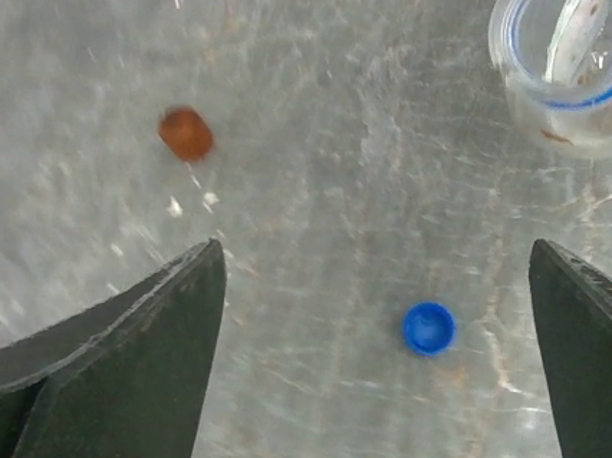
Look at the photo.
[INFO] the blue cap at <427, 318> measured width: 3.0 centimetres
